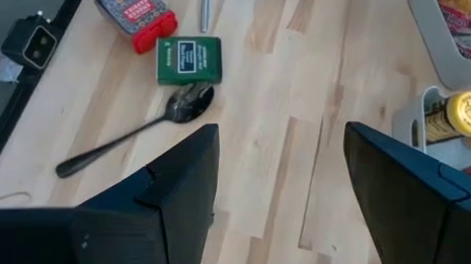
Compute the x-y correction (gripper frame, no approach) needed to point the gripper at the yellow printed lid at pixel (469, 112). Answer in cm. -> Right by 22.0cm, down by 9.8cm.
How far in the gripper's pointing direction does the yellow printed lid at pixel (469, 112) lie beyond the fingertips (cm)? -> Around 22.8cm.
